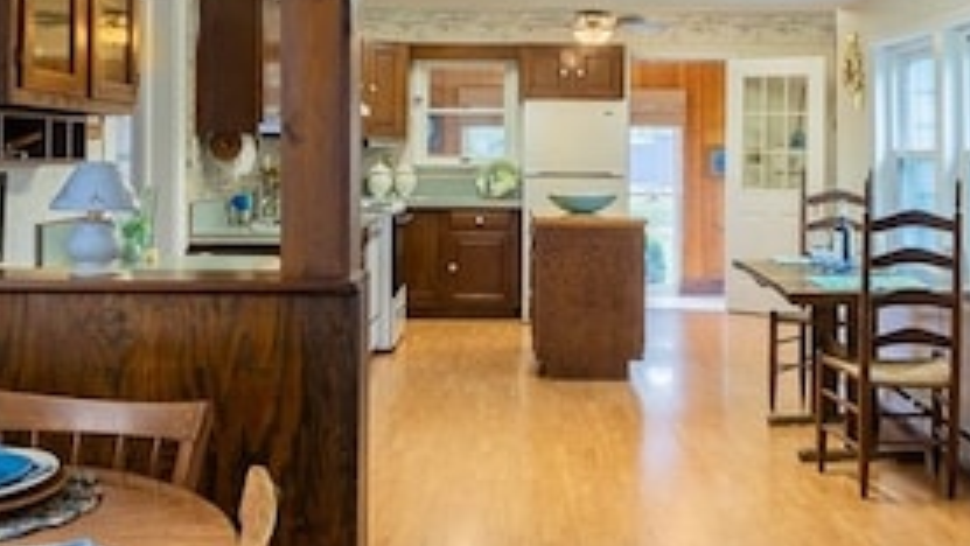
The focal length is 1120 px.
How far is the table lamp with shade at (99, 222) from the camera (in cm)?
291.0
